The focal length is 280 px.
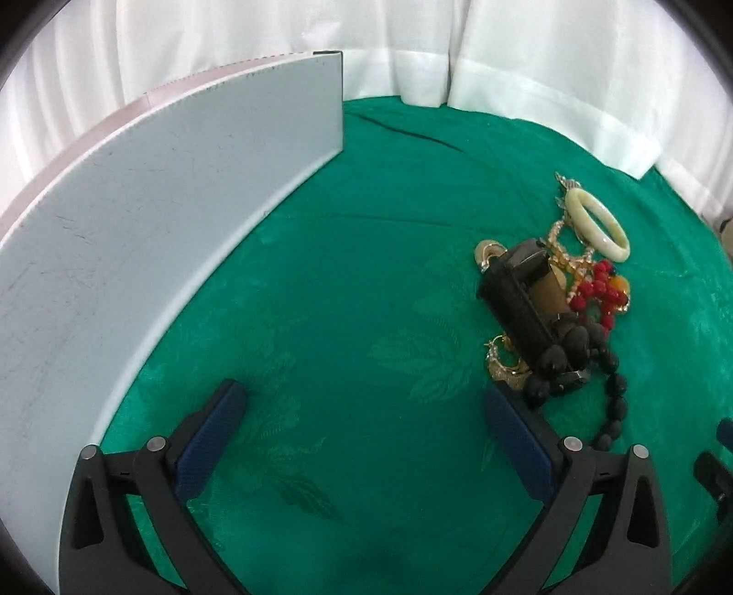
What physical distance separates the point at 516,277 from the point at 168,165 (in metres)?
0.157

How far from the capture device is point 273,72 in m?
0.114

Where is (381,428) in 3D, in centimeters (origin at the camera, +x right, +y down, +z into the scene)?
(0.7, 4.9, 10.2)

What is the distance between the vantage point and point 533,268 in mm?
111

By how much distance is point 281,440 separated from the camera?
0.098 m

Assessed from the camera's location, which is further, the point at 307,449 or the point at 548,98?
the point at 548,98

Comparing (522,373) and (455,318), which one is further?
(455,318)

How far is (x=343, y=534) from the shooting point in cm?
7.7

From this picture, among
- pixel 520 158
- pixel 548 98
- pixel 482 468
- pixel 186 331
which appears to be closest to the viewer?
pixel 482 468

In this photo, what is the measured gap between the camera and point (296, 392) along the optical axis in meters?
0.111

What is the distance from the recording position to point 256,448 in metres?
0.096

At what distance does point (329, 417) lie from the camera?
10.5 cm

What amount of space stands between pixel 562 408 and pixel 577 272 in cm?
8.9

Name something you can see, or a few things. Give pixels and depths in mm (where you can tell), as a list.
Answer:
- pale jade bangle [597,223]
- black bead bracelet [613,405]
- black watch [522,293]: 104 mm

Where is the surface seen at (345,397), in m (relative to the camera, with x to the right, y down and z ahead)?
(-0.008, 0.038, 0.110)

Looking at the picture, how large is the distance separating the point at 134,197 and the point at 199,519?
0.133 meters

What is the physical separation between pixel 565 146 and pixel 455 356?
1.257 ft

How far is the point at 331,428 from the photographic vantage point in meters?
0.102
